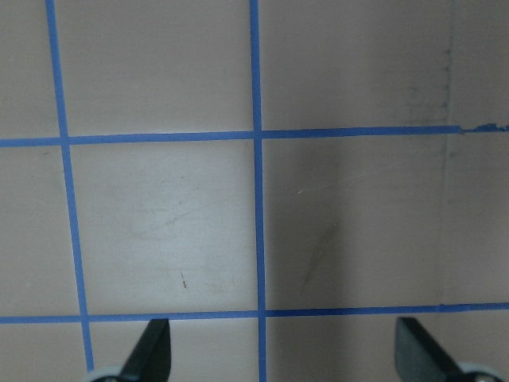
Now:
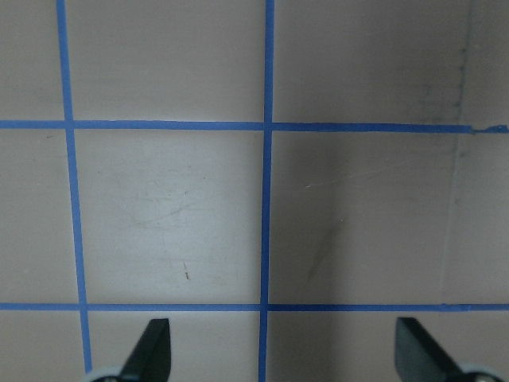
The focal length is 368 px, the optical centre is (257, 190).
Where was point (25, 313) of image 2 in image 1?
[28, 326]
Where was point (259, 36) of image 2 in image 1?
[245, 47]
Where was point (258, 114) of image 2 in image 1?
[247, 123]
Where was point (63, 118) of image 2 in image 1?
[58, 135]
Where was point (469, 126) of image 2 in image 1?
[458, 126]
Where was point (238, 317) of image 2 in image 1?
[236, 324]
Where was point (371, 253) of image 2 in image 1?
[366, 256]
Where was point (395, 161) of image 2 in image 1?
[385, 164]
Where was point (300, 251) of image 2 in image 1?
[295, 257]
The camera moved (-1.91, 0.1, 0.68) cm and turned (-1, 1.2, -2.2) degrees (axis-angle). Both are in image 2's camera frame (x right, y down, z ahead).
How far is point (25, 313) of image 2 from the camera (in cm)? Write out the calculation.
Match in image 1: (28, 326)
Lens distortion: small
Corrected for the turn = (28, 326) rotated by (1, -1.2, 2.2) degrees = (14, 311)
Disparity in x = 14 - 25 = -11 px
Pixels from centre = 14 - 257 = -243 px
Depth = (focal length × move right - pixels from centre × move ahead) / disparity = (368 × (-1.91) - (-243) × 0.68) / (-11) = (-702.88 - (-165.24)) / (-11) = -537.64 / (-11) = 48.9 cm
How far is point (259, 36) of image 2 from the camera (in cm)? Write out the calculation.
Match in image 1: (245, 47)
Lens distortion: small
Corrected for the turn = (245, 47) rotated by (1, -1.2, 2.2) degrees = (243, 39)
Disparity in x = 243 - 259 = -16 px
Pixels from centre = 243 - 257 = -14 px
Depth = (focal length × move right - pixels from centre × move ahead) / disparity = (368 × (-1.91) - (-14) × 0.68) / (-16) = (-702.88 - (-9.52)) / (-16) = -693.36 / (-16) = 43.3 cm
